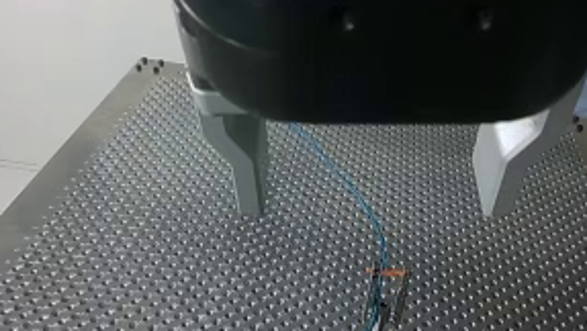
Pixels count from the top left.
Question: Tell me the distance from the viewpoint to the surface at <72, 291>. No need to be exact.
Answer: 0.67 meters

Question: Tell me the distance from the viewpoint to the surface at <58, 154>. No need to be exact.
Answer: 0.88 meters

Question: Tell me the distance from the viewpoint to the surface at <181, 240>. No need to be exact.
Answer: 0.75 meters

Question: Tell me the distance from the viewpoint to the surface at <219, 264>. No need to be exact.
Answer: 0.72 meters

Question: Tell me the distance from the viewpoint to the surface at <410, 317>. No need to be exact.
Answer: 0.67 meters

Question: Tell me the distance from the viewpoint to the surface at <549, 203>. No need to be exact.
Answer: 0.86 meters

